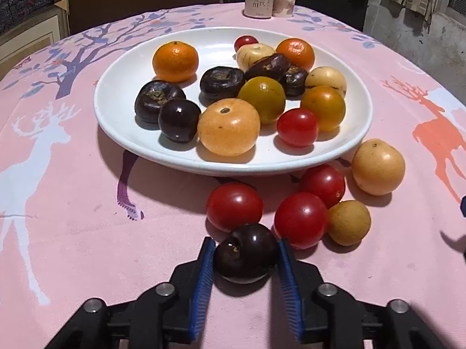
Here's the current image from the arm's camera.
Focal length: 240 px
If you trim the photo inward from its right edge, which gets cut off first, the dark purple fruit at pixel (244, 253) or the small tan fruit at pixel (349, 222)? The small tan fruit
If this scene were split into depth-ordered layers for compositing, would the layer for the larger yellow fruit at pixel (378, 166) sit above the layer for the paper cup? Yes
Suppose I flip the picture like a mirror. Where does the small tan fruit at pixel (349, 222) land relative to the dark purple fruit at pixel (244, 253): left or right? Left
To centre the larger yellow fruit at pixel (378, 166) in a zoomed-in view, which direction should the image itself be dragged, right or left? Left
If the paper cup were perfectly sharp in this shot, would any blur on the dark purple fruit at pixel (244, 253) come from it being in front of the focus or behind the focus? In front of the focus
